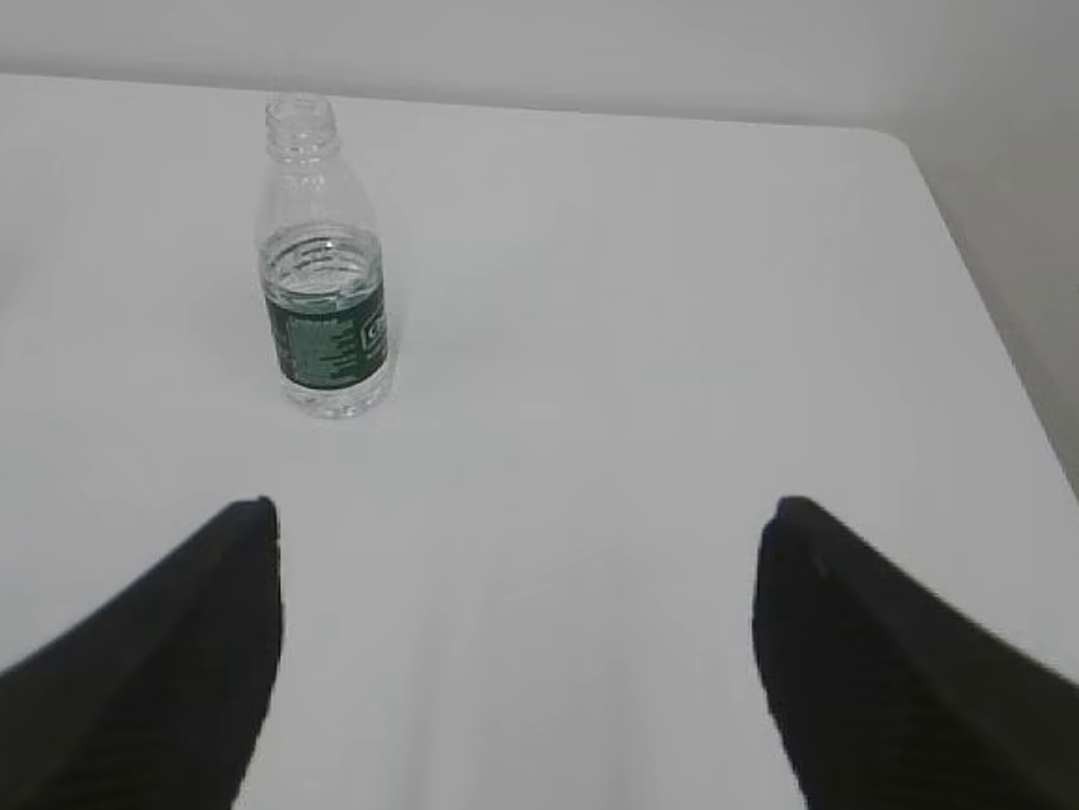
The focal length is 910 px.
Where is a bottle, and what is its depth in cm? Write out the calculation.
Position in the image: (318, 242)
Edge pixels: (258, 261), (381, 249)
Size in the image = √((381 − 258)² + (261 − 249)²) = 124 px
Physical size ≈ 5.9 cm
Distance = focal length × physical size / size in the image = 910 × 5.9 / 124 = 43.3 cm
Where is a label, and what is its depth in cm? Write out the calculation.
Position in the image: (330, 352)
Edge pixels: (277, 348), (386, 333)
Size in the image = √((386 − 277)² + (348 − 333)²) = 110 px
Physical size ≈ 5.6 cm
Distance = focal length × physical size / size in the image = 910 × 5.6 / 110 = 46.3 cm
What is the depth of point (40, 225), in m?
0.61
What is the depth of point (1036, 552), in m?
0.45
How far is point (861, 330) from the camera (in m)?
0.57
